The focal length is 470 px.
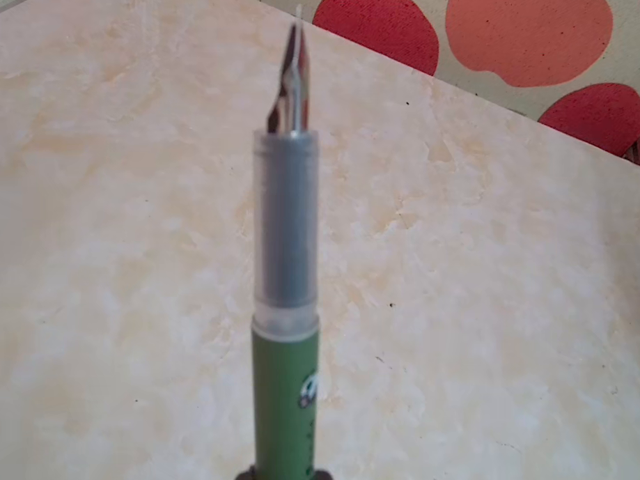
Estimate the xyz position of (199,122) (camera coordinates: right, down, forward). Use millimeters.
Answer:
(-117, -105, 437)

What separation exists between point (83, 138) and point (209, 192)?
0.397 feet

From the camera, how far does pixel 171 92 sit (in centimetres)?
45.3

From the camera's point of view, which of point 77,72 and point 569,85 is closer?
point 77,72

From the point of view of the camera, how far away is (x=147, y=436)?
26.3 cm

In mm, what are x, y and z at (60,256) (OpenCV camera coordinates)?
(-184, 10, 315)

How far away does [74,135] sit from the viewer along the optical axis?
15.24 inches

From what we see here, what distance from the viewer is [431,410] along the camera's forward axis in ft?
1.051

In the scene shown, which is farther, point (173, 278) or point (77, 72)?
point (77, 72)

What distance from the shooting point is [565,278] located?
1.410 feet

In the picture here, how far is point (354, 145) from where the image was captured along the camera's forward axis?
1.548ft

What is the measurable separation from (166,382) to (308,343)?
235 millimetres

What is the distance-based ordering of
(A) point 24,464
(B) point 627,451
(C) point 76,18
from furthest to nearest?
(C) point 76,18, (B) point 627,451, (A) point 24,464

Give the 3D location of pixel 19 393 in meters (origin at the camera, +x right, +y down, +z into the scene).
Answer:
(-0.174, 0.082, 0.258)

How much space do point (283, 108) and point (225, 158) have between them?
35.9 cm

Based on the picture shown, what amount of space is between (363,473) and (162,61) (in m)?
0.412

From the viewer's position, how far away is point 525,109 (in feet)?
2.135

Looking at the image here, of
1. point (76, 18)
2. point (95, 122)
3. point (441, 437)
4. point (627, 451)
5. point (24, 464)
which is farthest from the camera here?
point (76, 18)

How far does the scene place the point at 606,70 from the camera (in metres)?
0.589

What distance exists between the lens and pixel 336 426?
0.973 ft

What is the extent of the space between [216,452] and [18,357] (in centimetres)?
13.1

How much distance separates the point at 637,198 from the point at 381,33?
1.188ft

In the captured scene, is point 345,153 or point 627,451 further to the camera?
point 345,153
